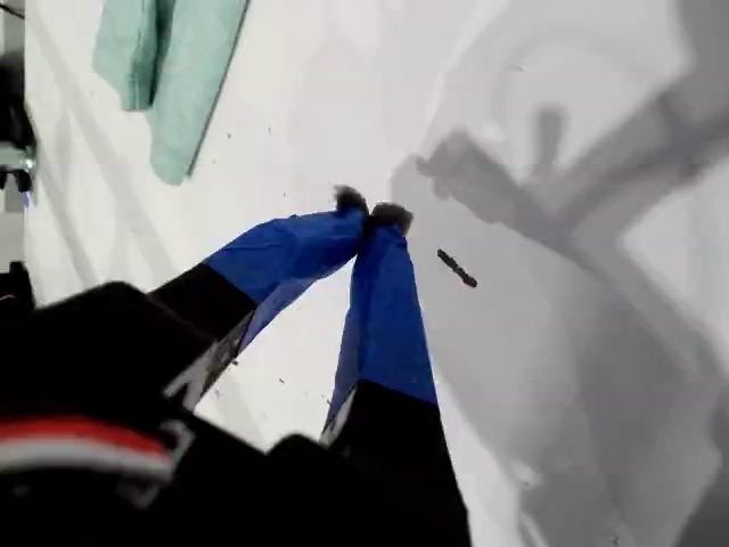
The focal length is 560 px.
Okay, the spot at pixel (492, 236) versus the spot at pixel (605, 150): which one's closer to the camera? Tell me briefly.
The spot at pixel (605, 150) sits closer.
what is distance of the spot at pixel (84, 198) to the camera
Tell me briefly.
I'd estimate 43.2 cm.
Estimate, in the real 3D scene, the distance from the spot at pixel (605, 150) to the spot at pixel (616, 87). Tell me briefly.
About 1.4 cm, straight-line.
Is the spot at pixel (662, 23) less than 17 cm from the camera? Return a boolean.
true
